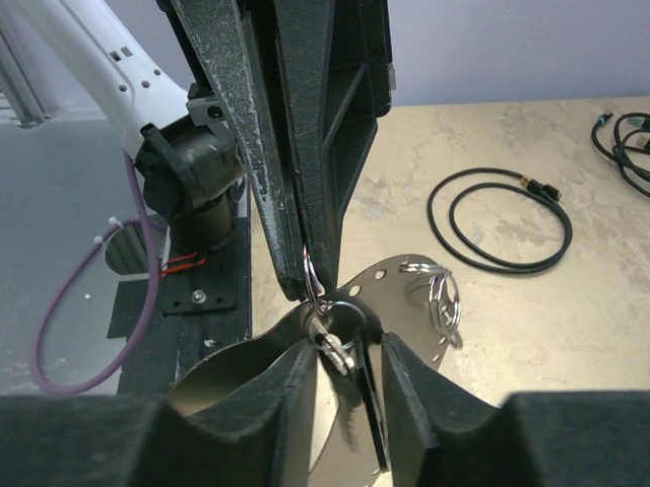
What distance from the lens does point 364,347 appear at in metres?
0.127

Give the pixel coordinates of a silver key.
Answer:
(332, 348)

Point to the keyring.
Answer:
(438, 300)

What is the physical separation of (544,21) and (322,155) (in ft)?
2.292

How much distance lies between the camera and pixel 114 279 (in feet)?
1.499

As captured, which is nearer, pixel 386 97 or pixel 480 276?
pixel 386 97

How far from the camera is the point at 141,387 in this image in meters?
0.381

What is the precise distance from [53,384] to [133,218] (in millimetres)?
193

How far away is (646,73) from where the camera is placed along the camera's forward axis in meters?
0.728

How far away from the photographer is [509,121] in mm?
665

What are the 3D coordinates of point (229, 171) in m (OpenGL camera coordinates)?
(-0.086, 0.064, -0.405)

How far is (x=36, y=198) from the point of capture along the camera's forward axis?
0.539 metres

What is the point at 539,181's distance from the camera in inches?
22.40

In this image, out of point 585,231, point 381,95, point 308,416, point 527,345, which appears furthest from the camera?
point 585,231

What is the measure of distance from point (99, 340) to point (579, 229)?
53.0cm

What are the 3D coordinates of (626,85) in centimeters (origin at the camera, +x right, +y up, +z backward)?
(53.3, 28.0, -74.1)

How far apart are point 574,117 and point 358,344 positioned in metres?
0.710

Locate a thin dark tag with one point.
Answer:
[371, 406]

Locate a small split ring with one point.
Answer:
[310,276]

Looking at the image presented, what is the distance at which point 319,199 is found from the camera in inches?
4.49

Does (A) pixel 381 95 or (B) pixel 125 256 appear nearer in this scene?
(A) pixel 381 95
